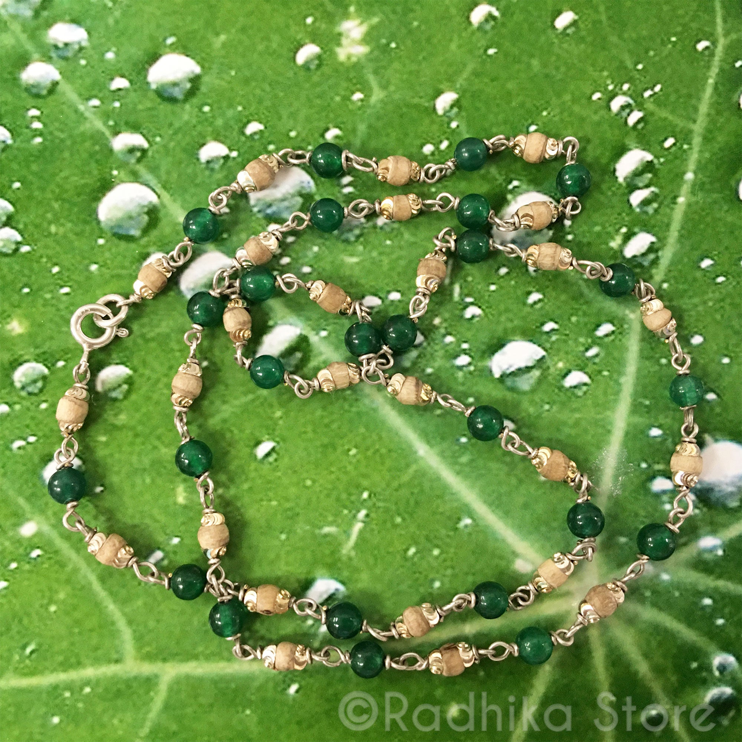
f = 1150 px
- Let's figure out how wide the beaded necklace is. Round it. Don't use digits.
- Ten centimetres
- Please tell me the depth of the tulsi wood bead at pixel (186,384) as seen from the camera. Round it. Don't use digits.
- Eighteen centimetres
